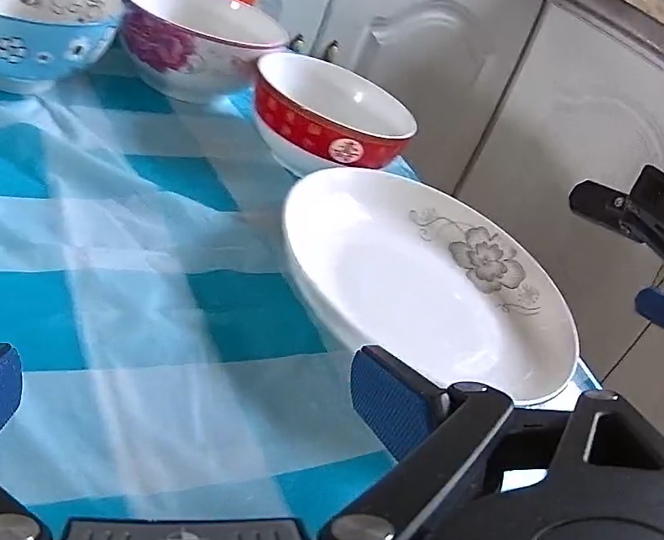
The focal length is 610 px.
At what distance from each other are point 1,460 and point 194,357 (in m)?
0.094

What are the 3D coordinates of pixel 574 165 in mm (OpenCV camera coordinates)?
(379, -148, 867)

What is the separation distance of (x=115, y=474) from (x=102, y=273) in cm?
10.2

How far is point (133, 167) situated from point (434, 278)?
192 mm

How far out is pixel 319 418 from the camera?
0.815 feet

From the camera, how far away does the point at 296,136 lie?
366mm

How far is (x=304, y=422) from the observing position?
244 millimetres

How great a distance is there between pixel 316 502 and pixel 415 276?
0.177 meters

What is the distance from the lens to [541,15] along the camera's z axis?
84.4 centimetres

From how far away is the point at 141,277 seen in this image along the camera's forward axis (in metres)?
0.269

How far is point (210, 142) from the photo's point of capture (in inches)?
15.03

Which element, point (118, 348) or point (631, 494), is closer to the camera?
point (631, 494)

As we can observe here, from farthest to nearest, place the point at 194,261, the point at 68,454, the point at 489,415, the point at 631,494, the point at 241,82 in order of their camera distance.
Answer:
the point at 241,82 > the point at 194,261 > the point at 68,454 > the point at 489,415 > the point at 631,494

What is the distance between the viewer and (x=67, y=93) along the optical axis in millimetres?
358

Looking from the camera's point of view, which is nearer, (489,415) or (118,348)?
(489,415)

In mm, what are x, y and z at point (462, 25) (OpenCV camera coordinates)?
(193, -329, 777)

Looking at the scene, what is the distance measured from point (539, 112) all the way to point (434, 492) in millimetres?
931

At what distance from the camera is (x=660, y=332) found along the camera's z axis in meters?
0.748

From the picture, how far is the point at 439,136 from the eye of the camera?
0.903 meters

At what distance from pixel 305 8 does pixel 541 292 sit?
0.444m

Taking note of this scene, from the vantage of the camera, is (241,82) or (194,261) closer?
(194,261)

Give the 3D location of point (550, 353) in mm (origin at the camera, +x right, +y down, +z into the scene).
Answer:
(131, 50, 340)

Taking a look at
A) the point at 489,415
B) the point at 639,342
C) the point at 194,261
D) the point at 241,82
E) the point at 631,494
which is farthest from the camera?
the point at 639,342
